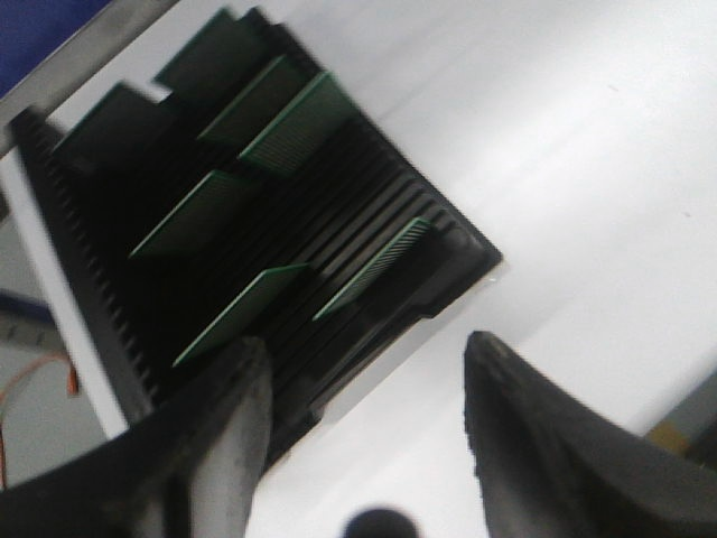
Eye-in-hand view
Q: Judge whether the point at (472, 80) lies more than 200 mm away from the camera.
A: Yes.
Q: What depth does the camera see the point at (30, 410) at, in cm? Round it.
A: 123 cm or so.
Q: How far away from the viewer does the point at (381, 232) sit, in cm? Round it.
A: Around 31 cm.
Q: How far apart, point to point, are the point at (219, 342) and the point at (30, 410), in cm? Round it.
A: Estimated: 118 cm.
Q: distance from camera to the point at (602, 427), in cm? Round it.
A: Roughly 8 cm.
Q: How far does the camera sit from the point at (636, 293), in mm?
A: Estimated at 284 mm.
